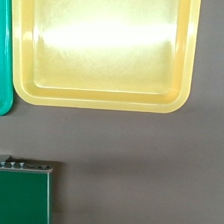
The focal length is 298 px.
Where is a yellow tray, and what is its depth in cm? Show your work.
Pixel: (106, 27)
Edge pixels: (13, 32), (196, 32)
Span in the image = 196 - 13 = 183 px
True span ≈ 26.3 cm
Distance = focal length * true span / span in the image = 298 * 26.3 / 183 = 42.8 cm
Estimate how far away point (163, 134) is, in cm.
47.9
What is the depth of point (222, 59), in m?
0.447
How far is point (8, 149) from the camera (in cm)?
50.3
